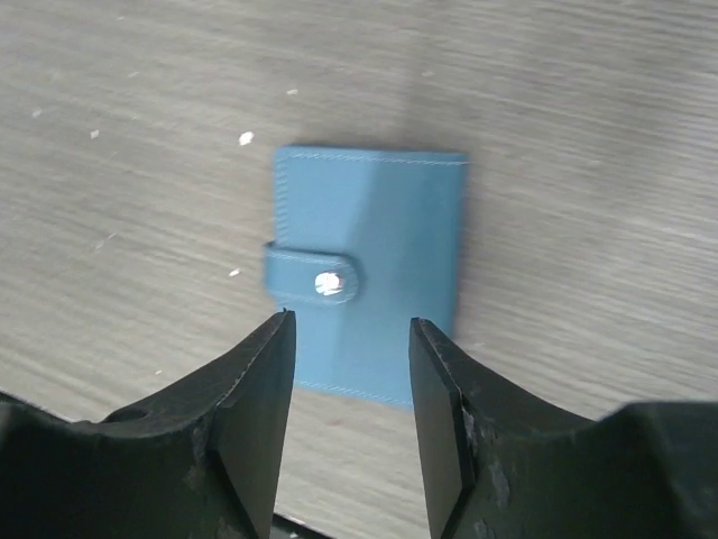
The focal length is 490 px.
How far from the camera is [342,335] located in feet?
0.668

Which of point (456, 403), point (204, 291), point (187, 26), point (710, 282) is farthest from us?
point (204, 291)

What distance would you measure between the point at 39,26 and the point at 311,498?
267 mm

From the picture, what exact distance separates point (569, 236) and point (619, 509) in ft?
0.545

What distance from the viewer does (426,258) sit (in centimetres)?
19.0

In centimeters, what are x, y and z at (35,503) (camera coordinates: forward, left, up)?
(3.6, 2.5, -1.8)

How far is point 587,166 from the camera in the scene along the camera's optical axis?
17.9 centimetres

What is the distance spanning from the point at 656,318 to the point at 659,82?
0.087m

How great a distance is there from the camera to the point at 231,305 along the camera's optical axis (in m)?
0.237

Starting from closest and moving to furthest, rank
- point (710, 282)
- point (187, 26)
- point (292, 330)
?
point (292, 330) < point (710, 282) < point (187, 26)

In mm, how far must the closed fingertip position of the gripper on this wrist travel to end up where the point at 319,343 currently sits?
61

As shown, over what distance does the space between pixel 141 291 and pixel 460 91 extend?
18.1cm

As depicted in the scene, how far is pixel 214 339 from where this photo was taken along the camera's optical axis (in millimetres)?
244

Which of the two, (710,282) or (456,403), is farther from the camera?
(710,282)

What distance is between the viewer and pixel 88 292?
10.17 inches

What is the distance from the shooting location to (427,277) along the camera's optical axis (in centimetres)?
19.2

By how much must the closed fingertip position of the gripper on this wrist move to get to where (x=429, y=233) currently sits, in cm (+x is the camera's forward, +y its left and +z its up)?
(3.8, -3.1, 3.1)

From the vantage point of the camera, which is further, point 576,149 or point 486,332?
point 486,332

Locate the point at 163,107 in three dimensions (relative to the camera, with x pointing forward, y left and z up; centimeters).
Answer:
(21.9, 8.9, 7.3)

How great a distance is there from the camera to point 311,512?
0.844 feet

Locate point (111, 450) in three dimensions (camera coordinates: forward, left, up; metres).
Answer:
(0.043, 0.022, -0.016)

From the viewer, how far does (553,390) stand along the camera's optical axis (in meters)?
0.205

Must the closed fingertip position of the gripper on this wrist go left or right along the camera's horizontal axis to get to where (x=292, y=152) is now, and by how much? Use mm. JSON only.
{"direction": "left", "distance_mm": 23}

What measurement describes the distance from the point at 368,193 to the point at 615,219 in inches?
3.68

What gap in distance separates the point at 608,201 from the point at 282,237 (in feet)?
0.417

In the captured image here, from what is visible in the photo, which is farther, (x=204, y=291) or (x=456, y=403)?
(x=204, y=291)

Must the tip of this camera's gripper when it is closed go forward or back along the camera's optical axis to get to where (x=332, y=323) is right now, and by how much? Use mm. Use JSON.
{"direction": "forward", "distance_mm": 54}
